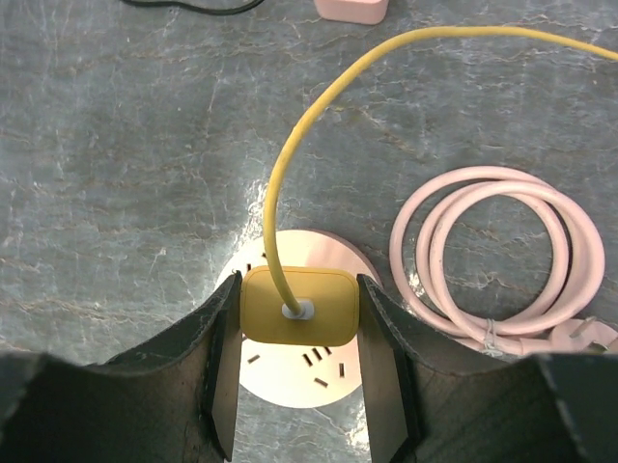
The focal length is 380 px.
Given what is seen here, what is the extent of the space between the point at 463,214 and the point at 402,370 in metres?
0.17

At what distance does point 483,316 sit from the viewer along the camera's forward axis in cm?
21.9

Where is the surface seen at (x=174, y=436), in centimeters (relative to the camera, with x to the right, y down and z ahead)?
(-2.3, 3.6, 6.5)

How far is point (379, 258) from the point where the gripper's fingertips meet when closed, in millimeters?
92

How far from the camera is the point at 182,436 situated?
6.9 centimetres

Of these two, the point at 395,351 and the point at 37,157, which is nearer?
the point at 395,351

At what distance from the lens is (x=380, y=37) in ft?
0.74

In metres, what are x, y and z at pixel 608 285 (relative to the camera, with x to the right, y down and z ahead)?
(0.167, 0.030, 0.207)

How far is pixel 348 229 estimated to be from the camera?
232mm

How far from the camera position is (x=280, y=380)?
211 mm

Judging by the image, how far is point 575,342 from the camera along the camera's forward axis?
0.640 ft

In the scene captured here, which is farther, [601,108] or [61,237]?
[61,237]

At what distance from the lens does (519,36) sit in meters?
0.21

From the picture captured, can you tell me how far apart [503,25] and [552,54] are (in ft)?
0.10

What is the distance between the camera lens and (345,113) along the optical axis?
23.2 centimetres

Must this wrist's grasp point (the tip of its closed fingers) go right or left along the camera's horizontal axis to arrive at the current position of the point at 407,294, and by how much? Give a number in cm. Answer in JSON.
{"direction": "right", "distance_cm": 6.1}

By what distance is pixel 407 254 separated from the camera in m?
0.23

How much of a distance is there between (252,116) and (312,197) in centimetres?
6.6

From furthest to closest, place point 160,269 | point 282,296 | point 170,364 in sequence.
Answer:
point 160,269
point 282,296
point 170,364

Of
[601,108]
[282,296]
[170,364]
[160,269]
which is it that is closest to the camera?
[170,364]

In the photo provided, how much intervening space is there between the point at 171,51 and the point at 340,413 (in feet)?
0.86

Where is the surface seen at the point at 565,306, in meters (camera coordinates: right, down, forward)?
(0.135, 0.039, 0.196)

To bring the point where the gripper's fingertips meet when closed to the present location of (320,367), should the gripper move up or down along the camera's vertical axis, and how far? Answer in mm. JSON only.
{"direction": "down", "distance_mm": 53}

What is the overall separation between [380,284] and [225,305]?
13.2cm

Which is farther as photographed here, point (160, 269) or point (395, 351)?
point (160, 269)

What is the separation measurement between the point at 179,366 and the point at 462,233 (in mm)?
191

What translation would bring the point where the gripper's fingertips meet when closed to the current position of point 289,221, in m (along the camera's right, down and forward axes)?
(-0.009, -0.028, 0.090)
